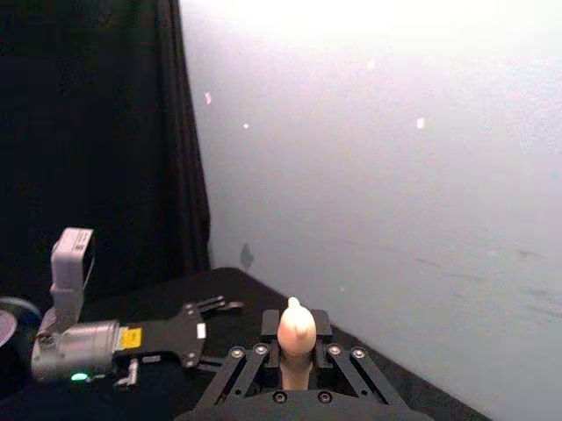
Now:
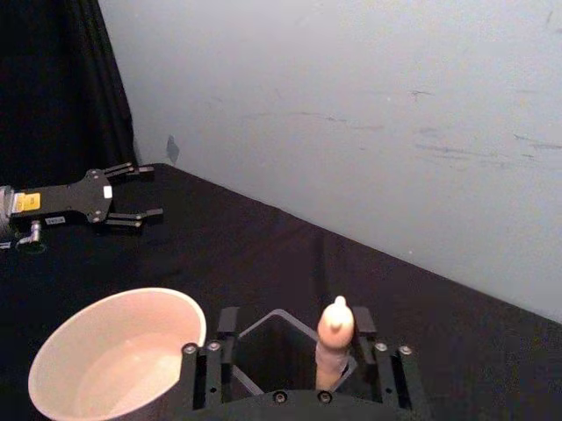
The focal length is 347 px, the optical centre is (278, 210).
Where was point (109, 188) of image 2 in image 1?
[202, 326]
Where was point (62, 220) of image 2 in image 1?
[158, 359]
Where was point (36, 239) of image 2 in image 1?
[133, 381]
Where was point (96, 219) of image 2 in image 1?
[189, 363]
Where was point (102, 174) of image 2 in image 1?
[196, 308]
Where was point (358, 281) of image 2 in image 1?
out of view
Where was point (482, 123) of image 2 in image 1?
out of view
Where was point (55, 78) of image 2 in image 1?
[150, 186]
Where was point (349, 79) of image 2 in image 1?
[444, 226]
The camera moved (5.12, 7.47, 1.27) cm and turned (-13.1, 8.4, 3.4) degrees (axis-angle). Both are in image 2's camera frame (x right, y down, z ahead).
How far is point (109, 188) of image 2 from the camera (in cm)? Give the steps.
Match in image 1: (202, 326)
Lens distortion: small
With the camera's turn undone = (202, 326) rotated by (13.1, -8.4, -3.4) degrees = (156, 251)
Disparity in y = 251 - 188 = 63 px
Pixels from centre = 251 - 210 = 41 px
Depth = (focal length * move down - pixels from centre * move ahead) / disparity = (347 * 7.47 - 41 * 1.27) / 63 = (2592.09 - 52.07) / 63 = 2540.02 / 63 = 40.3 cm
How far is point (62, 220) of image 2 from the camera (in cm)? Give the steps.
Match in image 1: (158, 359)
Lens distortion: small
With the camera's turn undone = (158, 359) rotated by (13.1, -8.4, -3.4) degrees = (116, 286)
Disparity in y = 286 - 220 = 66 px
Pixels from centre = 286 - 210 = 76 px
Depth = (focal length * move down - pixels from centre * move ahead) / disparity = (347 * 7.47 - 76 * 1.27) / 66 = (2592.09 - 96.52) / 66 = 2495.57 / 66 = 37.8 cm
